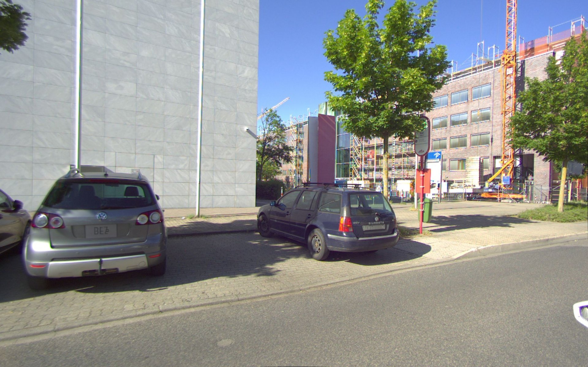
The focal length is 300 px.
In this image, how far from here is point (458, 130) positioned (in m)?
43.3

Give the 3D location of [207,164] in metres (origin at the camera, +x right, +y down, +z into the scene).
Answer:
(-4.40, -1.03, 14.88)

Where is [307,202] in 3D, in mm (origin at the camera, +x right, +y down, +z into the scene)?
(261, 372, 7153)

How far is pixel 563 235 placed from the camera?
32.5 ft

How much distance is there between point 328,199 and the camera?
651 cm

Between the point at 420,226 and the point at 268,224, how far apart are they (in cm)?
501

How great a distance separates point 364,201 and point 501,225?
24.1 ft

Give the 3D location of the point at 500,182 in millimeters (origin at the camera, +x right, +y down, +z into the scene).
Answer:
(23662, -415, 35000)

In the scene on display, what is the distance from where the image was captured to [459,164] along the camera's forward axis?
143 ft

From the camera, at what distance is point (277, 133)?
50746mm

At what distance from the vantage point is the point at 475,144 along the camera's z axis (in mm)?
41161

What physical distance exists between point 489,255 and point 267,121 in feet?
145

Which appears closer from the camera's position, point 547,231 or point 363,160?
point 547,231

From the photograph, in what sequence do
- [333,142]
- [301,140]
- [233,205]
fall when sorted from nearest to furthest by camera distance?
[233,205]
[333,142]
[301,140]

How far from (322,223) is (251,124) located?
439 inches

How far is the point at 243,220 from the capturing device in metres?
9.78

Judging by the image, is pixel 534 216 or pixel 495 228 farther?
pixel 534 216

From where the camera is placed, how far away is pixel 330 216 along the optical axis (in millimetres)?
5743

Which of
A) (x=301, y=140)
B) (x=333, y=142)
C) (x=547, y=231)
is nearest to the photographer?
(x=547, y=231)

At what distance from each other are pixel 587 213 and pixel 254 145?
18.0 metres

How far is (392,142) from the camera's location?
165 ft

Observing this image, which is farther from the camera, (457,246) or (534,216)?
(534,216)

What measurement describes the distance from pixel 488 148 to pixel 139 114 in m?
41.8
